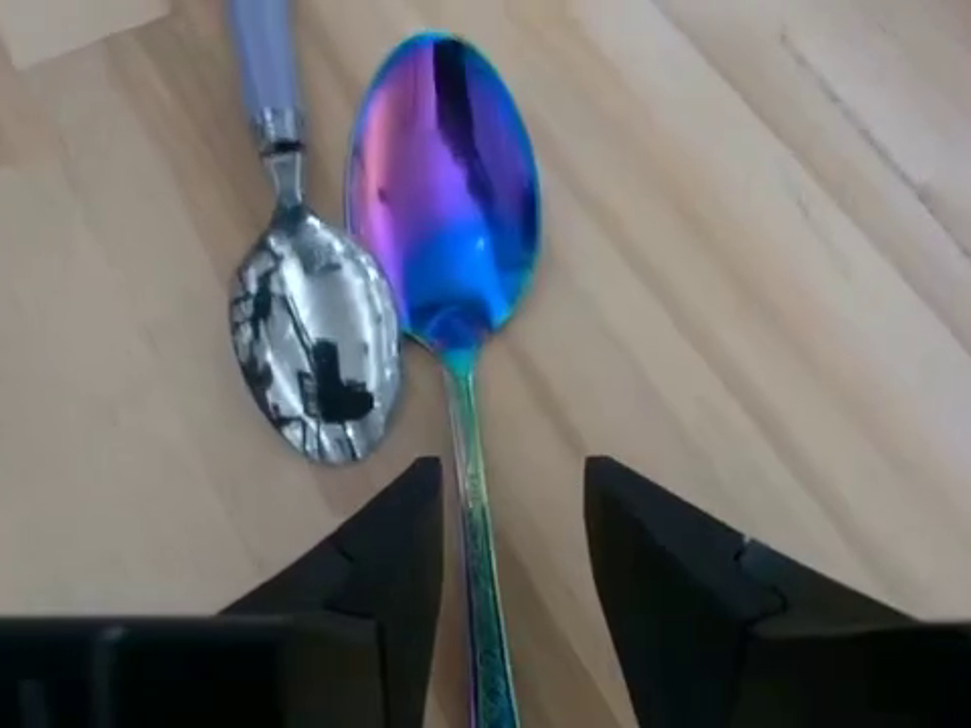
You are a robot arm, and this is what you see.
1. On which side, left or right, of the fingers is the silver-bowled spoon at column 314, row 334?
left
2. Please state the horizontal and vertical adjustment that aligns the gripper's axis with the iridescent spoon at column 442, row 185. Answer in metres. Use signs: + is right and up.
-0.015, 0.043
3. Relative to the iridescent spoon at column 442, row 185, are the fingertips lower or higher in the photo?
lower
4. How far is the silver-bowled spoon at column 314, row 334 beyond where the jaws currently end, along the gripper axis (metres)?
0.031
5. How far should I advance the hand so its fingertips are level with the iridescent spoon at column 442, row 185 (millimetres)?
48
